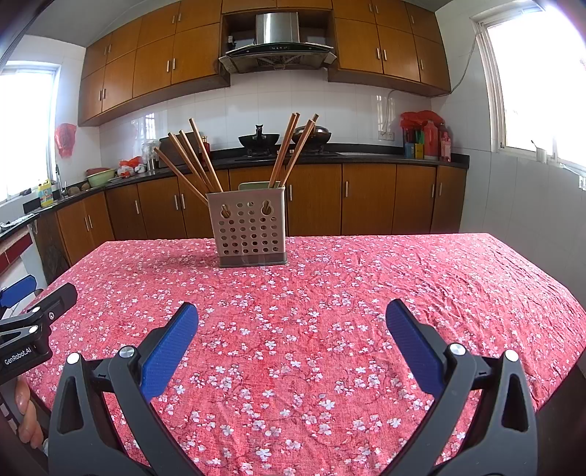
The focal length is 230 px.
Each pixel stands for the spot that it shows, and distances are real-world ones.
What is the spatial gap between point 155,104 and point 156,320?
2.31 meters

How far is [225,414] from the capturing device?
0.504ft

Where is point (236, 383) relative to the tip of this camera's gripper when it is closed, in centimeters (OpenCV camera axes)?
(-5.7, 11.0, 5.9)

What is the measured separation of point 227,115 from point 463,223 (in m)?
2.33

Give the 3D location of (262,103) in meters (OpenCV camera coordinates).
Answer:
(-0.265, -1.191, 1.745)

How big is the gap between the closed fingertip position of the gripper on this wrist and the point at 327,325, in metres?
0.16

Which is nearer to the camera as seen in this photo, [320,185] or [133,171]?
[320,185]

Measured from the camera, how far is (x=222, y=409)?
0.521ft

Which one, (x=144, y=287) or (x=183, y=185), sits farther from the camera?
(x=183, y=185)

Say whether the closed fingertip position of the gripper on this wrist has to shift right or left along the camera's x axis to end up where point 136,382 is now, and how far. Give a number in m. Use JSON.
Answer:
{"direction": "left", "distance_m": 0.052}

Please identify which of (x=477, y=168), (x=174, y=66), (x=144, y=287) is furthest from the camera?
(x=477, y=168)

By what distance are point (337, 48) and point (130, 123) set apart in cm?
210.3

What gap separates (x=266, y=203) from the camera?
1.222 ft

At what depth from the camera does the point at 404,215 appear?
62.79 inches

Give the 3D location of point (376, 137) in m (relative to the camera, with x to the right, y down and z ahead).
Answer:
(0.797, -0.954, 1.894)

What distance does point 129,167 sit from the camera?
67.36 inches

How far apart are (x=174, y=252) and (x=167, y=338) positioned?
45.3cm

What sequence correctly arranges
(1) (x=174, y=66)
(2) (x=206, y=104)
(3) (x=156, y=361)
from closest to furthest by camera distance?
(3) (x=156, y=361)
(1) (x=174, y=66)
(2) (x=206, y=104)

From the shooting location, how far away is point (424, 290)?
1.031 feet

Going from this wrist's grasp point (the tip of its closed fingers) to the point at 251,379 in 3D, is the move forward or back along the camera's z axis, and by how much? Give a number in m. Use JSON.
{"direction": "forward", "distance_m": 0.065}

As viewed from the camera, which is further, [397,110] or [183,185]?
[397,110]

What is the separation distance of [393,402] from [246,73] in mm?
2261

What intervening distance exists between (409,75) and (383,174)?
0.98 metres

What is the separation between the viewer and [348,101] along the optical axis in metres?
1.76

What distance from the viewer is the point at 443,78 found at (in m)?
1.32

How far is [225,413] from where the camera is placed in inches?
6.06

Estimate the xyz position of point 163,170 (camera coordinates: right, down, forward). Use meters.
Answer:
(-1.043, -0.550, 1.562)
